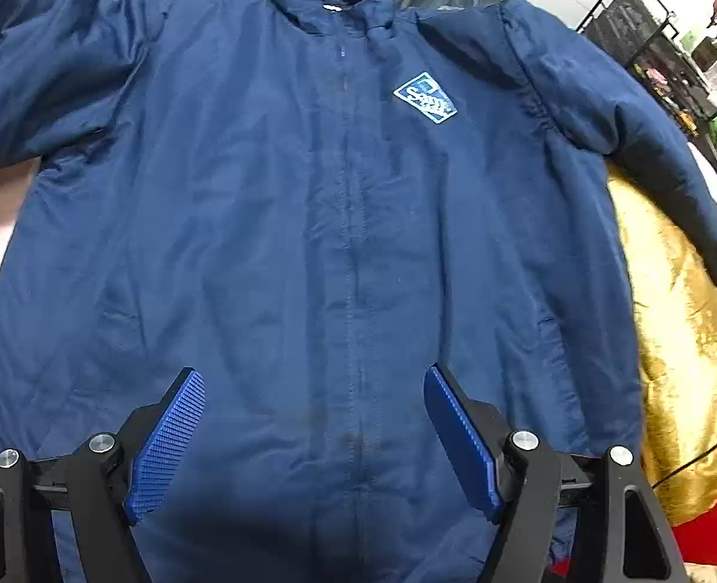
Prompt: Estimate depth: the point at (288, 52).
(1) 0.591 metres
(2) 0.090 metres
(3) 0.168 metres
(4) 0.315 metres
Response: 4

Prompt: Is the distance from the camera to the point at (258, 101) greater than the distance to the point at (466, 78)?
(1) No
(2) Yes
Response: 1

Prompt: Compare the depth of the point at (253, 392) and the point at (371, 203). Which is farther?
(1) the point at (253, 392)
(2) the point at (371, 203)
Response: 2

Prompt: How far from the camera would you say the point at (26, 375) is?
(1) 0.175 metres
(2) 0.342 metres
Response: 1

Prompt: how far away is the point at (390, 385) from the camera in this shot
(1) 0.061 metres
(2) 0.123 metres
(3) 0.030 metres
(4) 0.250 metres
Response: 4

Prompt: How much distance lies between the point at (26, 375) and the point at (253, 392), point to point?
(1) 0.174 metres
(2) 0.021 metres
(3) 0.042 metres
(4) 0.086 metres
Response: 1

